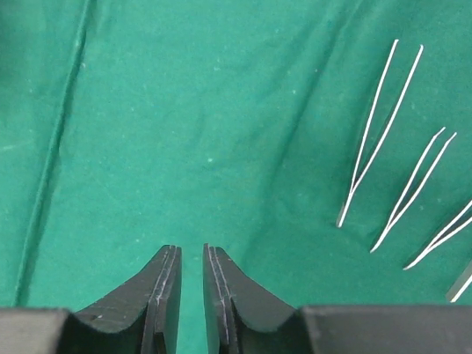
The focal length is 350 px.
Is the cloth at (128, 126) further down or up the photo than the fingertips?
The cloth at (128, 126) is further up in the photo.
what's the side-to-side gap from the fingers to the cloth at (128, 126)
About 4.8 cm to the left.
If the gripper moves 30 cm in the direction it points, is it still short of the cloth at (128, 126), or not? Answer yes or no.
no
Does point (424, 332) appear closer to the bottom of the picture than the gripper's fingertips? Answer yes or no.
Yes.
